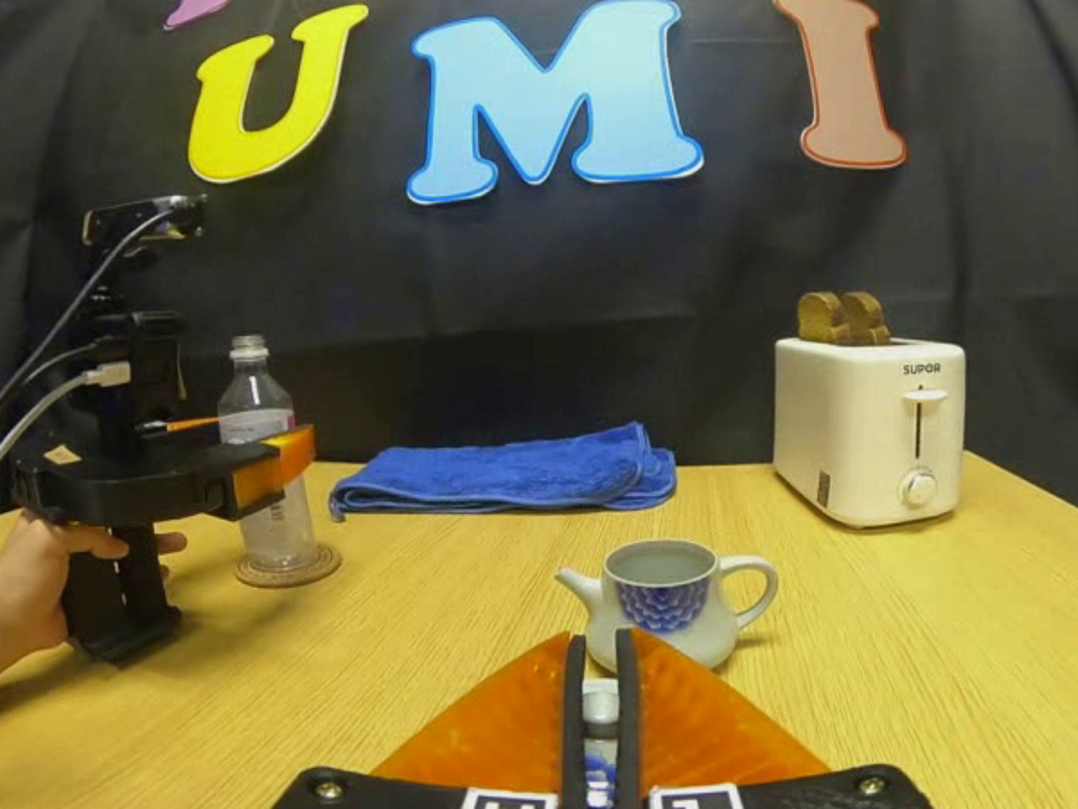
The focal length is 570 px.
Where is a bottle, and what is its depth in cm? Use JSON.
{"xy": [252, 407], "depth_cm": 36.2}
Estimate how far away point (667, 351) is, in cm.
65.8
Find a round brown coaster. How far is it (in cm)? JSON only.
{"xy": [275, 577], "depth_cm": 37.0}
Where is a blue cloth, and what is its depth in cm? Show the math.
Location: (602, 470)
Edges: (350, 477), (675, 464)
Size in the image = sqrt((675 - 350)^2 + (477 - 464)^2) = 325 px
Actual size ≈ 35.1 cm
Depth = focal length * actual size / size in the image = 570 * 35.1 / 325 = 61.6 cm
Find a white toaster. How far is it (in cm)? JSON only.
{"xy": [866, 398], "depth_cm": 41.5}
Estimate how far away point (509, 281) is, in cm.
65.8
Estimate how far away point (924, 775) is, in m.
0.154
